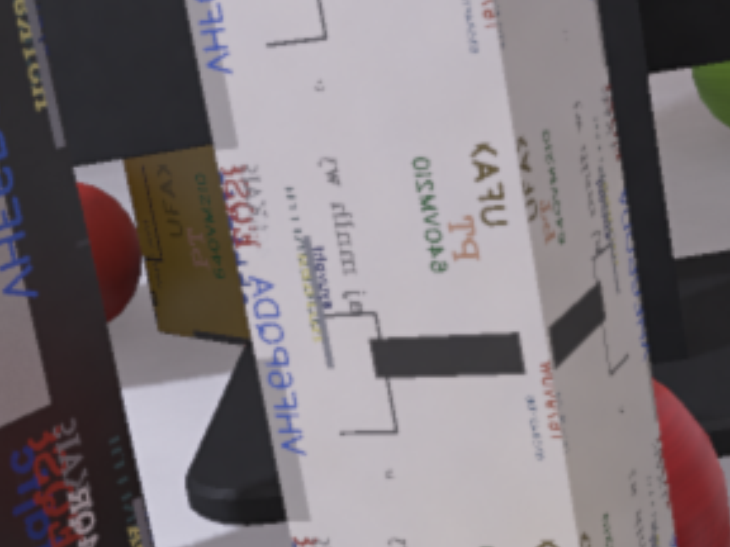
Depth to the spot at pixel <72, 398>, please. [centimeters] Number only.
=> 33.6
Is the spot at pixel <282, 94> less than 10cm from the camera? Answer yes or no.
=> No
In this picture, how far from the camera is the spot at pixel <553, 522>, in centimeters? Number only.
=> 22.5
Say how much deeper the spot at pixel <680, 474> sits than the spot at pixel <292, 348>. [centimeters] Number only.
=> 7.4
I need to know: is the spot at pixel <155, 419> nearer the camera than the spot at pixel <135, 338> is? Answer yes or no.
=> Yes
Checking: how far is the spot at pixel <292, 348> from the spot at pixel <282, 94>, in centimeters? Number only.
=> 3.4
